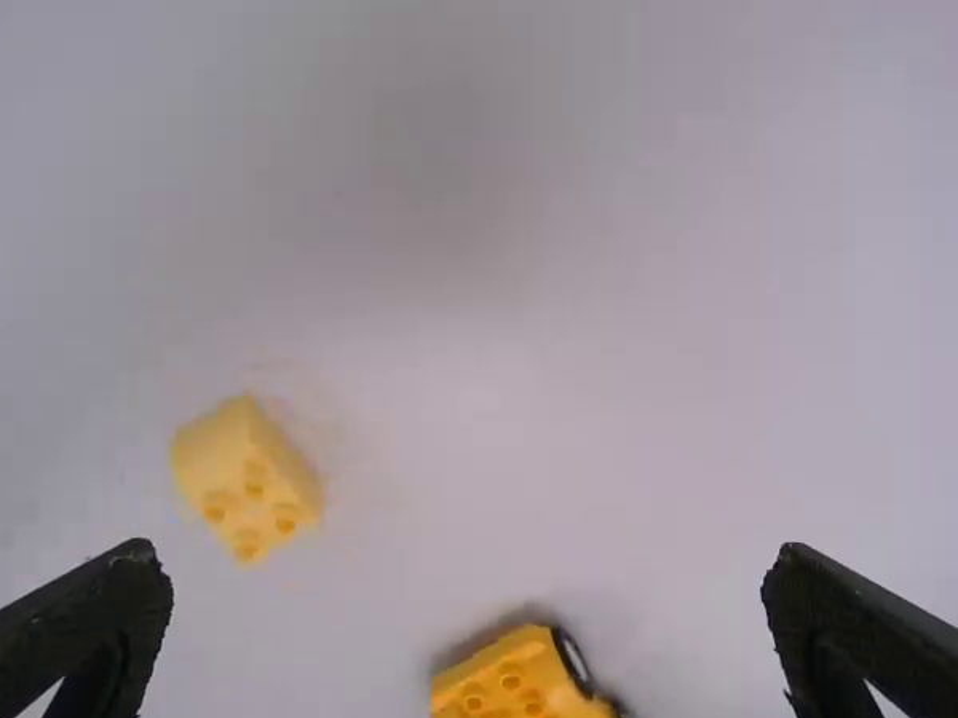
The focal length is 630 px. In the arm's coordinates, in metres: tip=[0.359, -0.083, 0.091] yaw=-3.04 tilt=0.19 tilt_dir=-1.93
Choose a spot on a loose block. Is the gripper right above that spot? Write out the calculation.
Loose block: pixel (248, 477)
Spot straight below the gripper: (431, 353)
Offset right in the picture ≈ -0.060 m
Offset up in the picture ≈ -0.035 m
Picture right, in the arm's axes = (cos(yaw), sin(yaw)) = (cos(-3.04), sin(-3.04)) = (-0.995, -0.101)
Picture up, in the arm's axes = (-sin(yaw), cos(yaw)) = (0.101, -0.995)
Move = offset right · picture right + offset up · picture up = -0.060 · (-0.995, -0.101) + (-0.035) · (0.101, -0.995) = (0.056, 0.041) m
Target = tip + move = (0.359, -0.083) + (0.056, 0.041) = (0.415, -0.042) m
Length of the move = √(0.056² + 0.041²) = 0.069 m
Lined up (within 0.02 m)? 0.069 ≥ 0.02, so no
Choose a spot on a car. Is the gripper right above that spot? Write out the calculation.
Car: pixel (519, 688)
Spot straight below the gripper: (431, 353)
Offset right in the picture ≈ 0.029 m
Offset up in the picture ≈ -0.123 m
Picture right, in the arm's axes = (cos(yaw), sin(yaw)) = (cos(-3.04), sin(-3.04)) = (-0.995, -0.101)
Picture up, in the arm's axes = (-sin(yaw), cos(yaw)) = (0.101, -0.995)
Move = offset right · picture right + offset up · picture up = 0.029 · (-0.995, -0.101) + (-0.123) · (0.101, -0.995) = (-0.041, 0.119) m
Target = tip + move = (0.359, -0.083) + (-0.041, 0.119) = (0.318, 0.036) m
Length of the move = √((-0.041)² + 0.119²) = 0.126 m
Lined up (within 0.02 m)? 0.126 ≥ 0.02, so no
